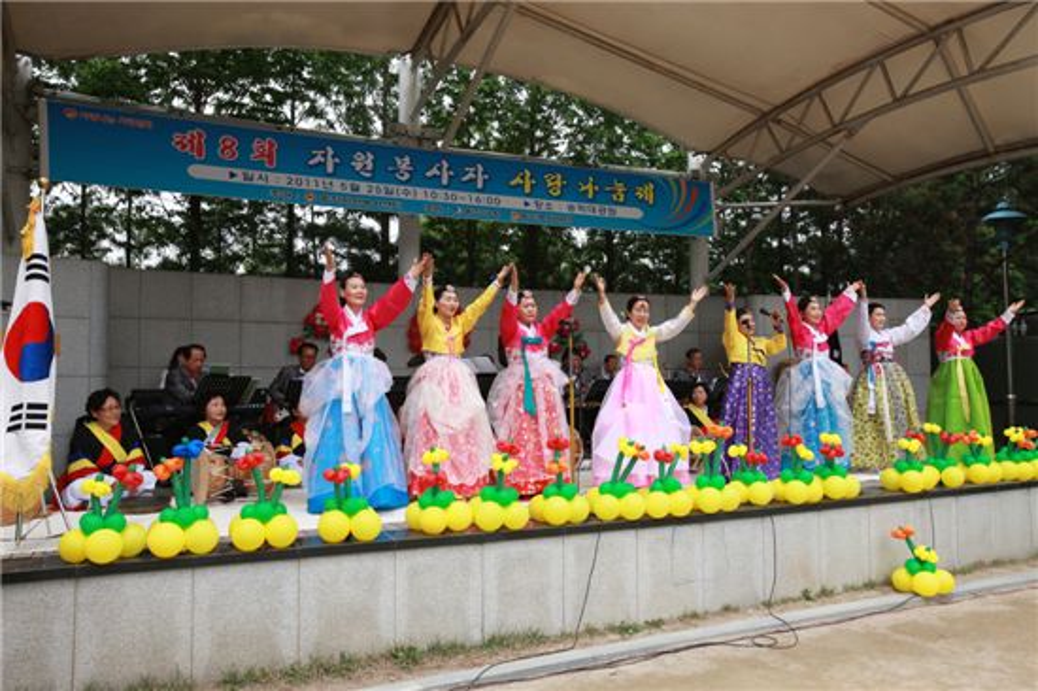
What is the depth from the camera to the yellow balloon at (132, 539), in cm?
305.3
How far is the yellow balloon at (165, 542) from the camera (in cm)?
306.1
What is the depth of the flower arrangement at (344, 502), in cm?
342.0
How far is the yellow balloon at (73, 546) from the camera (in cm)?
294.9
